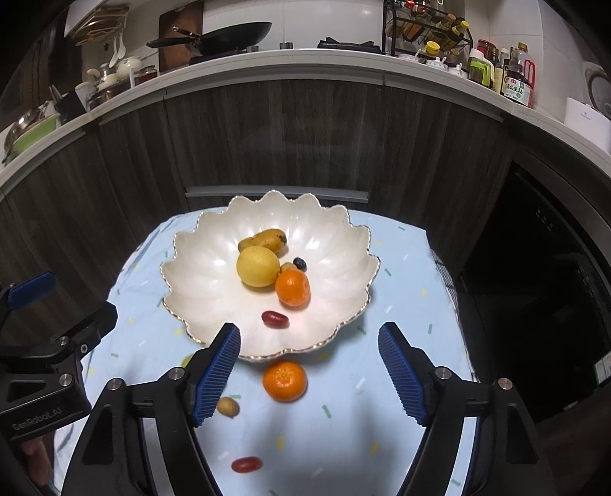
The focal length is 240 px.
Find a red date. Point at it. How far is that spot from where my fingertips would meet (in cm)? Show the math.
Where the fingertips would meet: at (310, 327), depth ≈ 12.9 cm
Red date: at (272, 319), depth ≈ 27.1 cm
Ahead = object depth − fingertip depth = 27.1 − 12.9 = 14.2 cm
Right of the fingertips ≈ -4.4 cm
Down from the fingertips ≈ 3.1 cm
Straight-line distance = √(ahead² + right² + down²) = √(14.2² + (-4.4)² + 3.1²) = 15.2 cm
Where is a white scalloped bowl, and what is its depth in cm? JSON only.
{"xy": [206, 295], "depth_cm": 30.6}
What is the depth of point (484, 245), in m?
0.59
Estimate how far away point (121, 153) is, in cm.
56.0
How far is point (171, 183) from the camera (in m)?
0.65
